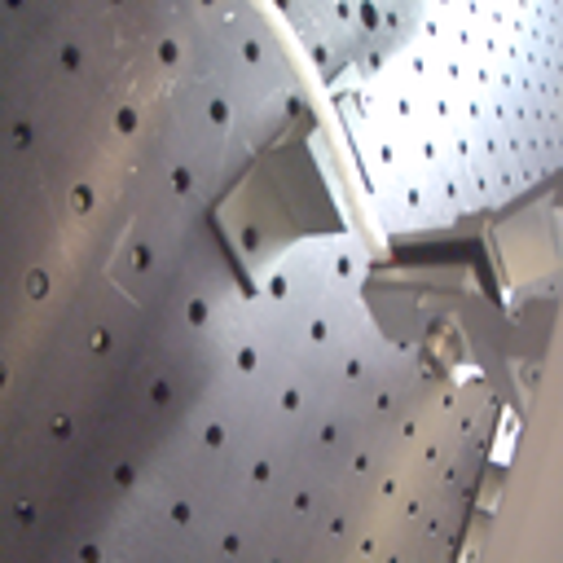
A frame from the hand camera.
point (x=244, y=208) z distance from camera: 0.164 meters
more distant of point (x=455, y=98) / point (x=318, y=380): point (x=455, y=98)
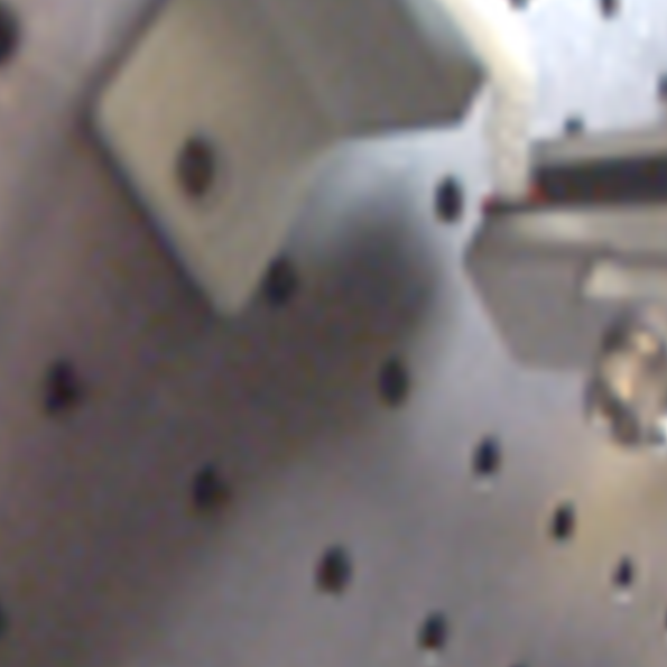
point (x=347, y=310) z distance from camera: 0.147 meters
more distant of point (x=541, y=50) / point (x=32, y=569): point (x=541, y=50)
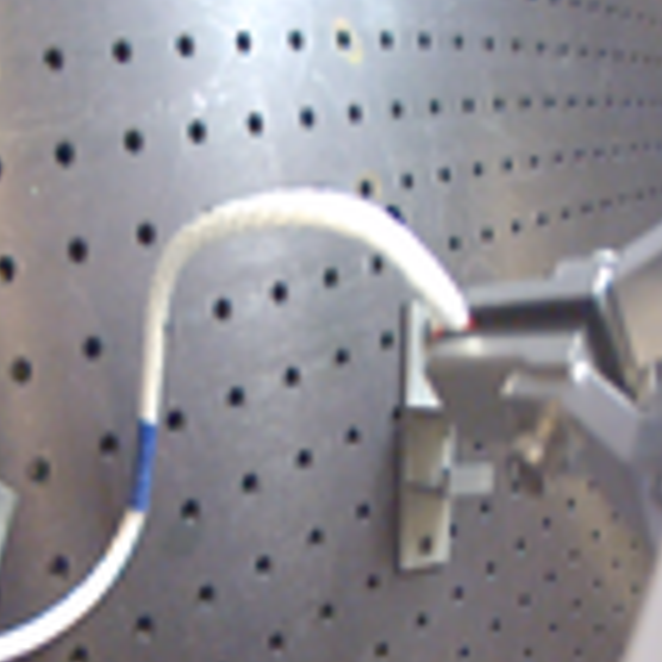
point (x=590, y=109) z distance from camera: 0.382 meters
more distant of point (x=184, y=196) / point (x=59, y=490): point (x=184, y=196)
